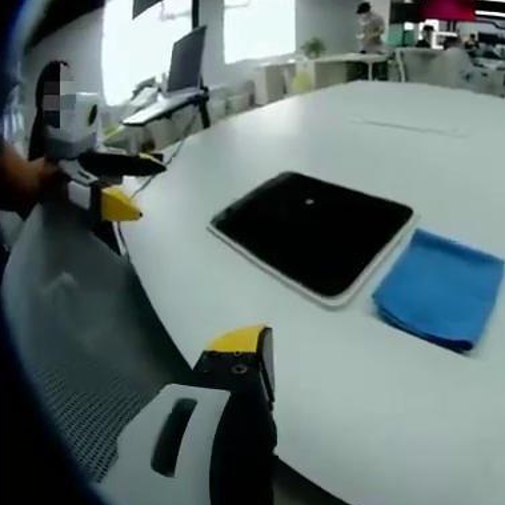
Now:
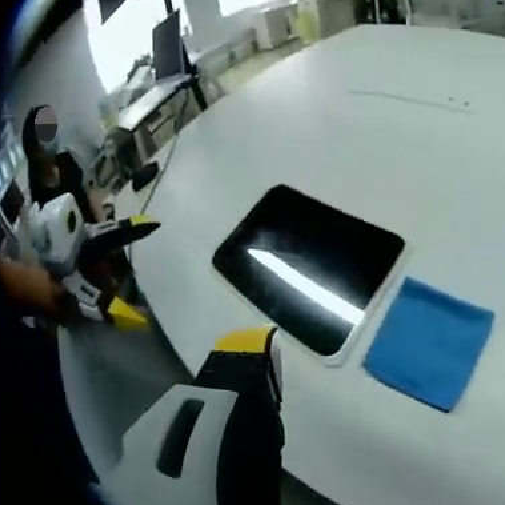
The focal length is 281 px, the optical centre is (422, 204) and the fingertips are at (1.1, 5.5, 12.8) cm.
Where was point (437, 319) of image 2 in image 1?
[449, 264]
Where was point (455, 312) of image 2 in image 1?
[468, 259]
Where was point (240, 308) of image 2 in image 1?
[237, 259]
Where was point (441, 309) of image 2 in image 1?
[454, 257]
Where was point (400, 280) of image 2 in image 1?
[409, 237]
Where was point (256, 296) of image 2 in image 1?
[255, 248]
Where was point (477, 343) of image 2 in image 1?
[492, 284]
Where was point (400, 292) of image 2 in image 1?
[410, 243]
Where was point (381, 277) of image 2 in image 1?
[389, 237]
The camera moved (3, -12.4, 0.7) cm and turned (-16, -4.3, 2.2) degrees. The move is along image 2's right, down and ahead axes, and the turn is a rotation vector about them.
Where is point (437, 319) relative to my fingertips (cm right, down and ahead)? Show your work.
Match in image 1: (449, 264)
Lens distortion: small
With the camera's turn undone = (449, 264) rotated by (16, 4.3, -2.2) degrees = (471, 183)
Parallax in y = 183 - 319 = -136 px
Pixels from centre = 183 - 204 = -21 px
Depth = (focal length * move down - pixels from centre * move ahead) / parallax = (281 * (-12.4) - (-21) * 0.7) / (-136) = (-3484.4 - (-14.7)) / (-136) = -3469.7 / (-136) = 25.5 cm
Right of the camera ~ 1.4 cm
Down from the camera ~ 11.0 cm
Offset = (right, down, depth) - fingertips = (1.4, 11.0, 25.5) - (1.1, 5.5, 12.8) = (0.3, 5.5, 12.7) cm
Would closing now pinch that exact spot? no
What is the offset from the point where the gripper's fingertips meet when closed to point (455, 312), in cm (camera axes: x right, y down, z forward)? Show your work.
Match in image 1: (468, 259)
Lens distortion: small
With the camera's turn undone = (468, 259) rotated by (16, 4.3, -2.2) degrees = (490, 178)
Parallax in y = 178 - 312 = -134 px
Pixels from centre = 178 - 204 = -26 px
Depth = (focal length * move down - pixels from centre * move ahead) / parallax = (281 * (-12.4) - (-26) * 0.7) / (-134) = (-3484.4 - (-18.2)) / (-134) = -3466.2 / (-134) = 25.9 cm
Right of the camera ~ 3.2 cm
Down from the camera ~ 10.5 cm
Offset = (right, down, depth) - fingertips = (3.2, 10.5, 25.9) - (1.1, 5.5, 12.8) = (2.1, 5.0, 13.1) cm
Would closing now pinch that exact spot? no
